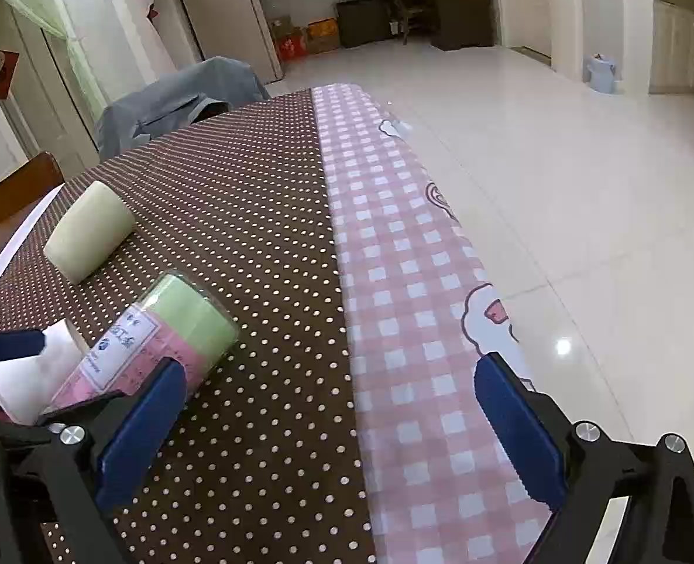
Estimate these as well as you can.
Find the real distance, not the image one, between point (530, 89) and point (148, 478). In inches, please. Format: JSON
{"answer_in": 112.7}

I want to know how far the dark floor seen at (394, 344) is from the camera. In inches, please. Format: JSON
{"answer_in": null}

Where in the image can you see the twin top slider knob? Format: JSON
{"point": null}

Point to the tiled floor. Format: JSON
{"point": [621, 187]}

So how far away from us is the pink checked cloth seen at (421, 339) in this picture in inches? Format: JSON
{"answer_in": 8.5}

